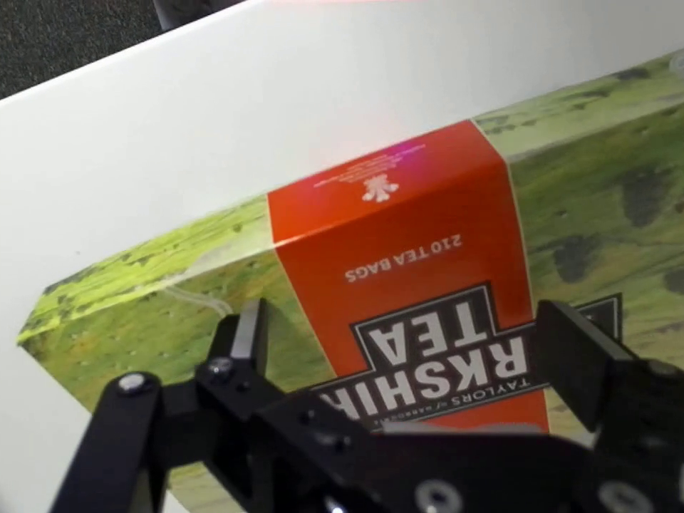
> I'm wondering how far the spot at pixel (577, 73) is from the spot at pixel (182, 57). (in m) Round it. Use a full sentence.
The vector from the spot at pixel (182, 57) to the spot at pixel (577, 73) has a length of 0.23 meters.
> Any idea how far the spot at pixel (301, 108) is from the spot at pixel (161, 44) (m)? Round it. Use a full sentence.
The distance from the spot at pixel (301, 108) to the spot at pixel (161, 44) is 0.09 meters.
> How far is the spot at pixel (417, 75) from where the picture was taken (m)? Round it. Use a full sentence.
Seen from the camera, the spot at pixel (417, 75) lies at a depth of 0.31 meters.
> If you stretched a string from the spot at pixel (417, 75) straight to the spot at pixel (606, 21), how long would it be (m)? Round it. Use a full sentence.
The distance from the spot at pixel (417, 75) to the spot at pixel (606, 21) is 0.11 meters.
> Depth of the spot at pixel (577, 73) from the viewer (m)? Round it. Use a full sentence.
From the lens, the spot at pixel (577, 73) is about 0.31 meters away.
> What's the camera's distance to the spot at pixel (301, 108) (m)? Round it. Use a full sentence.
The range from the camera to the spot at pixel (301, 108) is 0.32 meters.
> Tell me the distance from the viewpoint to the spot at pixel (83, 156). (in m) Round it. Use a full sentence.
The picture puts the spot at pixel (83, 156) at a depth of 0.33 meters.
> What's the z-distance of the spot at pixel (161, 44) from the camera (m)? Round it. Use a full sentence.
The spot at pixel (161, 44) sits 0.31 meters from the camera.
